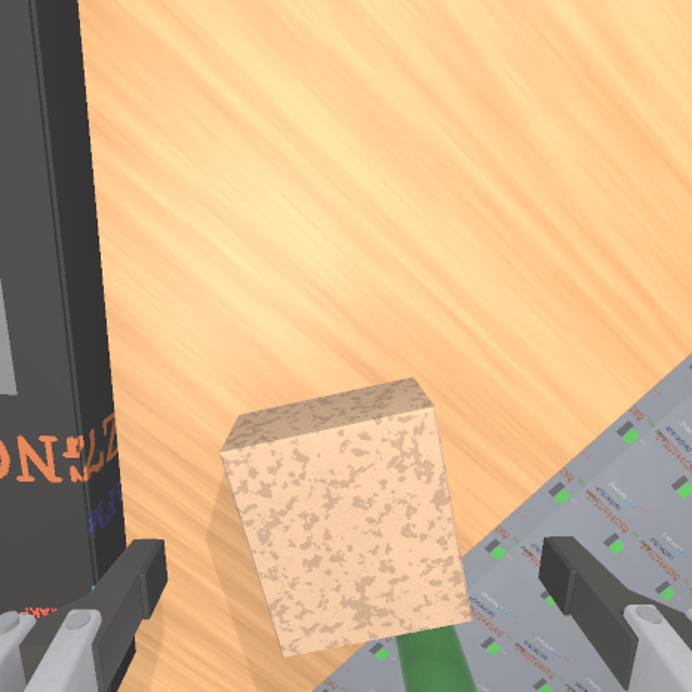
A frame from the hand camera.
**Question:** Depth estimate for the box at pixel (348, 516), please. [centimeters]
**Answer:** 11.6 centimeters.

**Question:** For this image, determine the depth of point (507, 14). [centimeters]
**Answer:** 12.1 centimeters.

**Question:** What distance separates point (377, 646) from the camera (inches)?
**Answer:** 45.4 inches.

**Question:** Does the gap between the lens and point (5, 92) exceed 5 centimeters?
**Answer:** Yes.

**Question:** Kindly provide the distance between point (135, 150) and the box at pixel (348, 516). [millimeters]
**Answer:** 118 millimeters.

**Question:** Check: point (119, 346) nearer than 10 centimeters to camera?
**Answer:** No.

